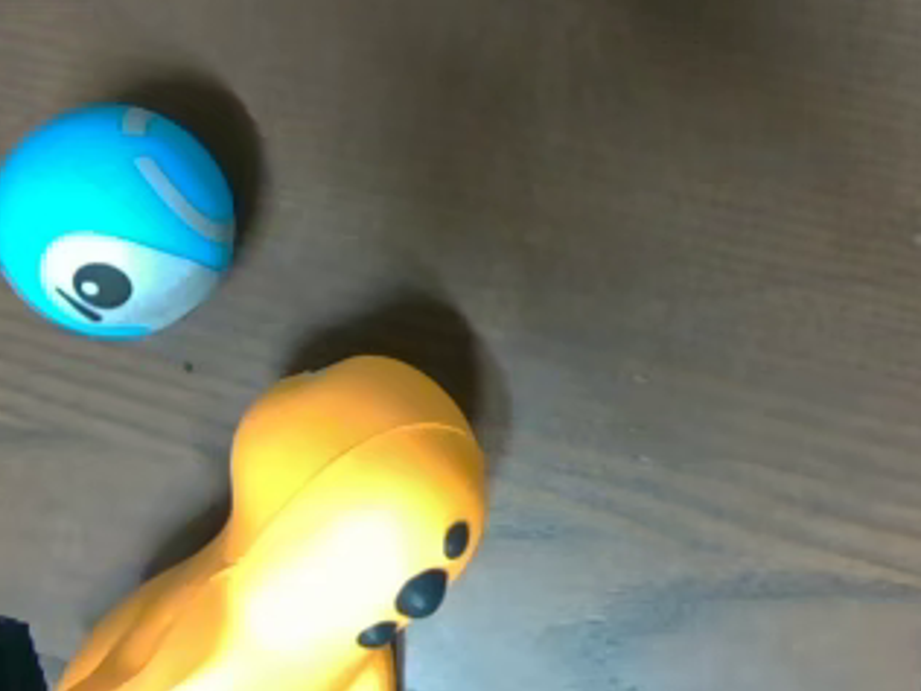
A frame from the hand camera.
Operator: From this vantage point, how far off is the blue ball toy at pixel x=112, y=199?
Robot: 21.8 cm
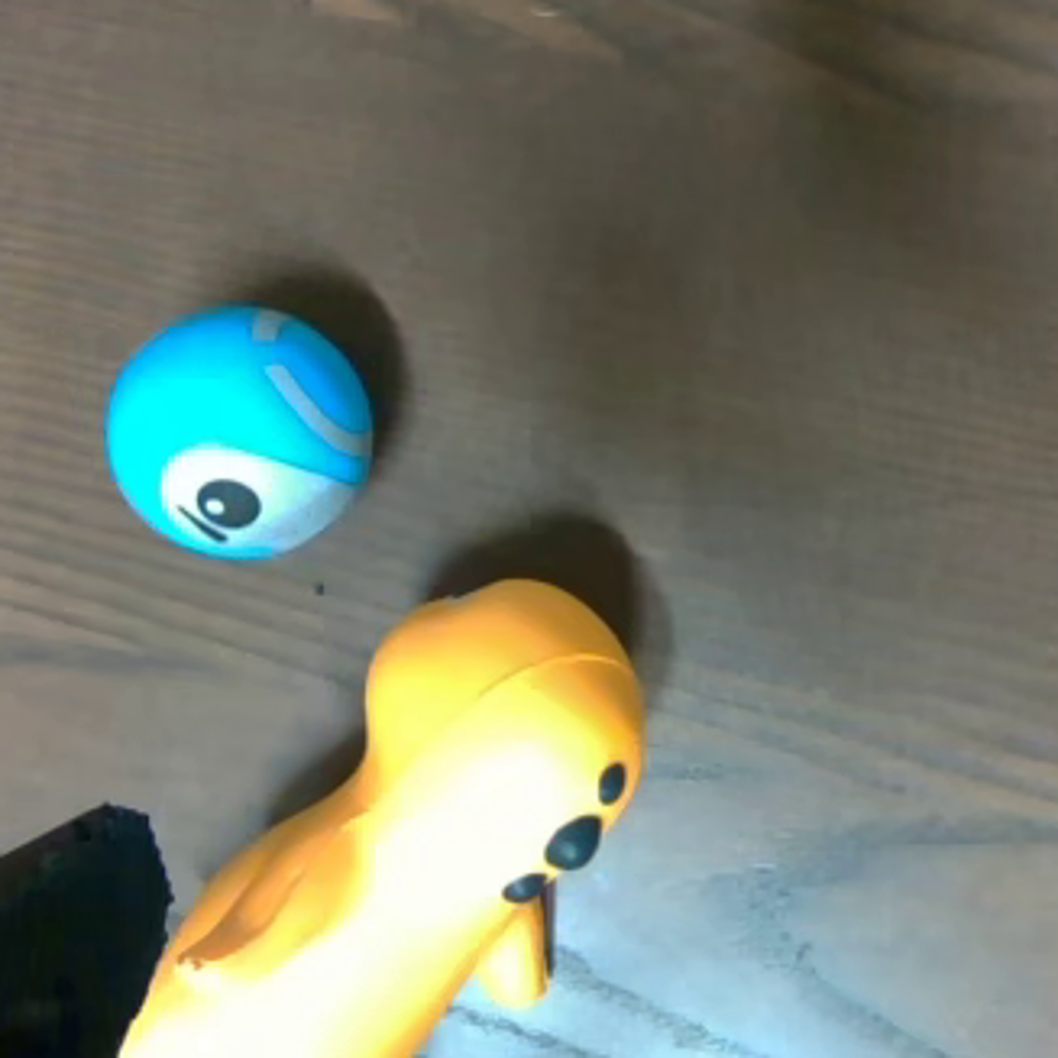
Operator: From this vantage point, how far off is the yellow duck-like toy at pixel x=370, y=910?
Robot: 21.1 cm
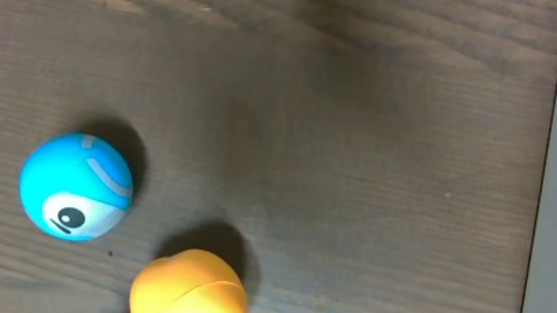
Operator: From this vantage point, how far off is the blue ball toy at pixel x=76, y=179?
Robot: 22.3 cm
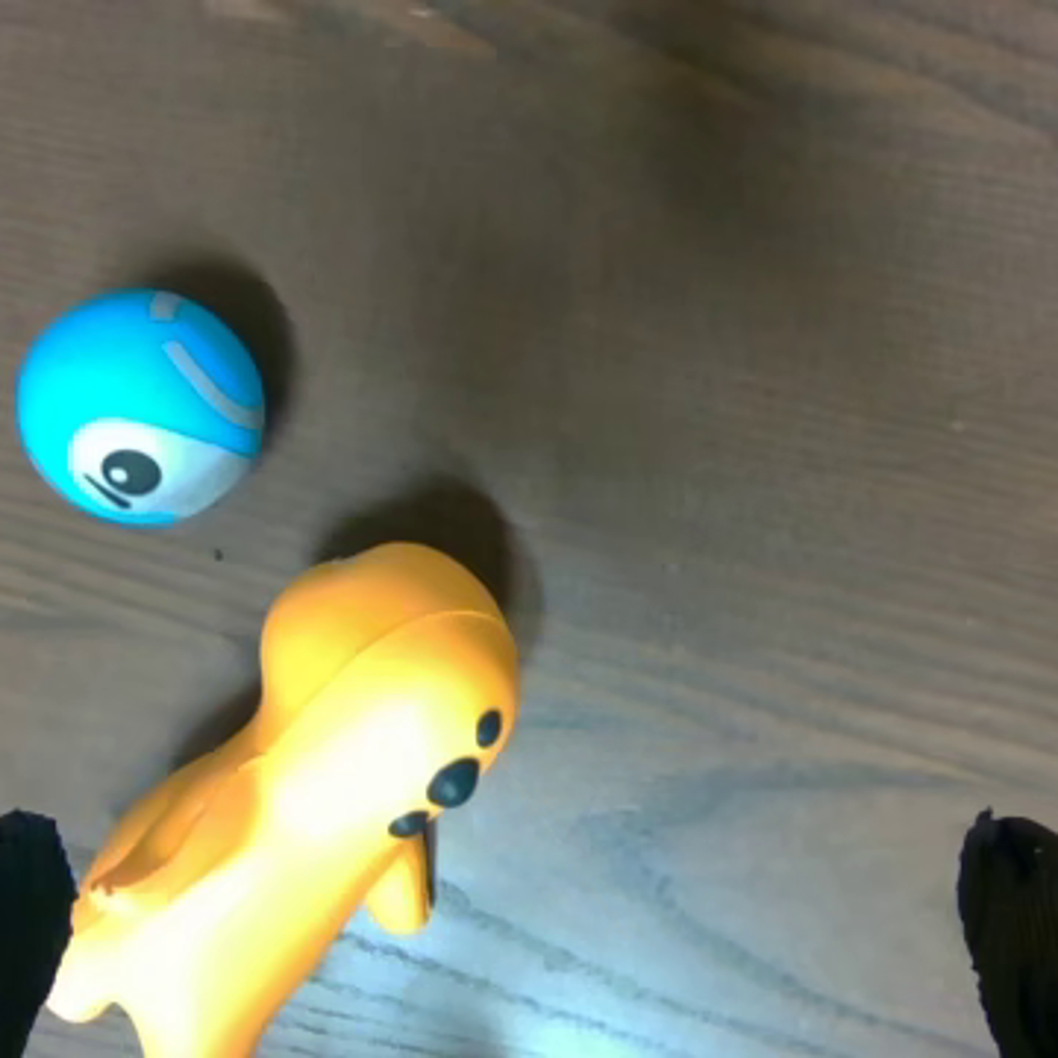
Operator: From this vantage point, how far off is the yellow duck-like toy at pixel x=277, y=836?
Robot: 21.0 cm
